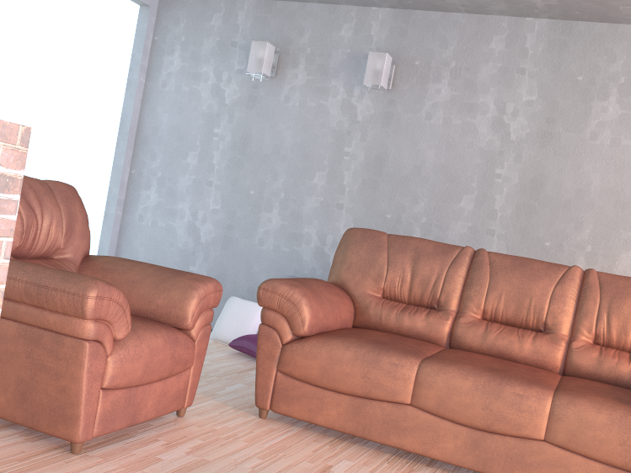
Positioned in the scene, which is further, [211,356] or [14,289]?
[211,356]

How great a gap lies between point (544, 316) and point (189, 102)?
10.6 ft

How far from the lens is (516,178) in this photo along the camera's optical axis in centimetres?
477

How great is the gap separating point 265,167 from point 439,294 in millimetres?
2020

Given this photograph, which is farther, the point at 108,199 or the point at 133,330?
the point at 108,199

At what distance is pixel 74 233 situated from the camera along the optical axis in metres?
3.34

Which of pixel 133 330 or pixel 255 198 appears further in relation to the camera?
pixel 255 198

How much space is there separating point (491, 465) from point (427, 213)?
2.21 metres

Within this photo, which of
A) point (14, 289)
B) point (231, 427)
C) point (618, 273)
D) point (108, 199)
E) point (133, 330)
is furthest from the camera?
point (108, 199)

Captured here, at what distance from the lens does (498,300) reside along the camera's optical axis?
3.75 m

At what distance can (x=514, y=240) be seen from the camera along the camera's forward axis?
476 centimetres

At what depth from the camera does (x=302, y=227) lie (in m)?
5.30

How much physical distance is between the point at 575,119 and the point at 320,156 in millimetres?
1707

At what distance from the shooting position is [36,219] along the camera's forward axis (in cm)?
311

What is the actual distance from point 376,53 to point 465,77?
60cm

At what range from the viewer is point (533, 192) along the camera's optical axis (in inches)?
186

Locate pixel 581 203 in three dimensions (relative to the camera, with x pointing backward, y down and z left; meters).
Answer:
(-4.62, -0.21, -1.65)

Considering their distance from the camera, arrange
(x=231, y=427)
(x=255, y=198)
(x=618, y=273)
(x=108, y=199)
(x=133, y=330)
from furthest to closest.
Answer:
(x=108, y=199)
(x=255, y=198)
(x=618, y=273)
(x=231, y=427)
(x=133, y=330)

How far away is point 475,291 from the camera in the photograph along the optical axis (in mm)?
3801

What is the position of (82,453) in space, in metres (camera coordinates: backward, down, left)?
(-2.63, 0.77, 0.82)

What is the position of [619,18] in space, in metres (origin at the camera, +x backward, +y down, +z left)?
(-4.50, -1.31, -1.82)

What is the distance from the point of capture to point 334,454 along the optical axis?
3123 mm

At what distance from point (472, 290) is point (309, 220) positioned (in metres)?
1.74
